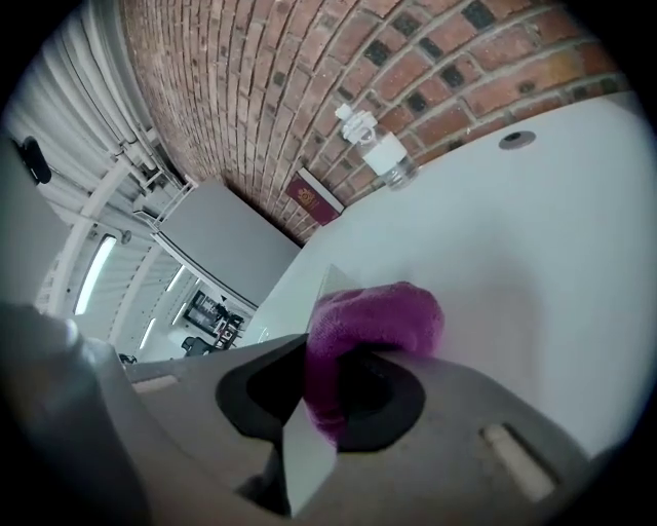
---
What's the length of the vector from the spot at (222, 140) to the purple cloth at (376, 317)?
957 millimetres
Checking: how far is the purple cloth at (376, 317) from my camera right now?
84 millimetres
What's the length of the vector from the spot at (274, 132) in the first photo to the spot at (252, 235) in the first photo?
667 millimetres
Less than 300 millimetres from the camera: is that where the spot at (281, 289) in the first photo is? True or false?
false
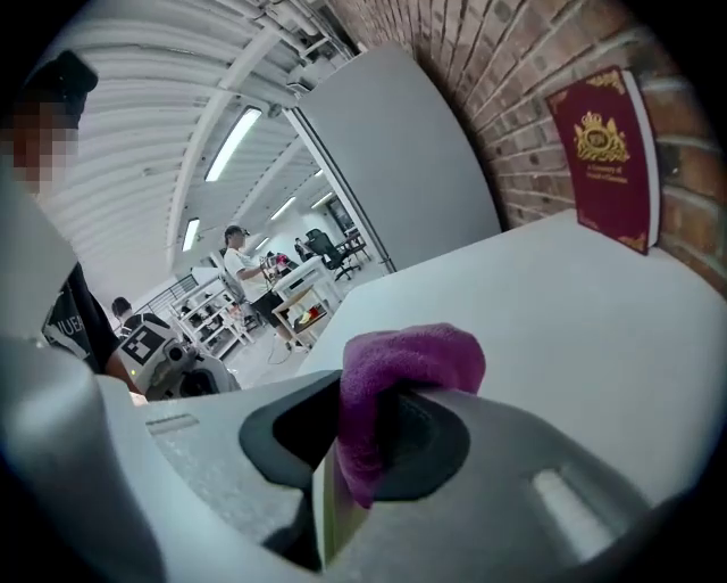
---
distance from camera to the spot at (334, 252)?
3023 millimetres
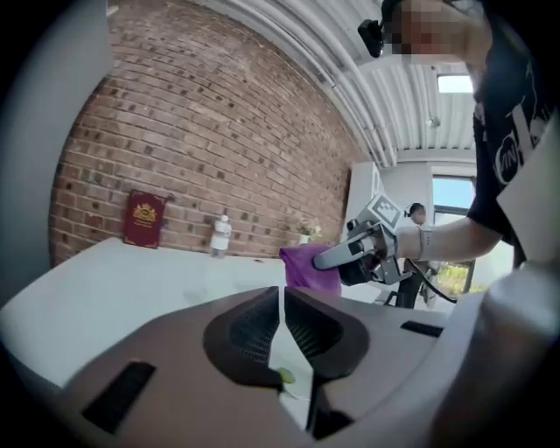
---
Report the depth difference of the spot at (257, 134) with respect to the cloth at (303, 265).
511 millimetres
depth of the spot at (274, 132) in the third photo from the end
423 millimetres
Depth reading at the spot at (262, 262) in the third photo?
723 millimetres
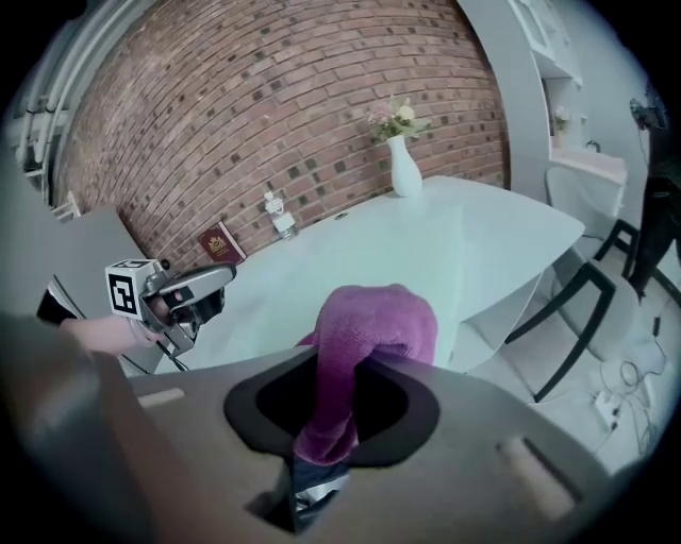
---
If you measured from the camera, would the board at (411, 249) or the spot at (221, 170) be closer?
the board at (411, 249)
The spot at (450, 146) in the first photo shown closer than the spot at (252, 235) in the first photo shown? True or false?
true
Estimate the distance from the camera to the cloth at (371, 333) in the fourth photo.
85 millimetres
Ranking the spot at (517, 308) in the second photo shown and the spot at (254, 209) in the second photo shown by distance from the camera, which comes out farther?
the spot at (254, 209) in the second photo shown
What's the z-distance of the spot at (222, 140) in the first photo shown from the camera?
574 millimetres
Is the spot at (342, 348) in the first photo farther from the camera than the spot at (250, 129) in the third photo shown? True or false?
false
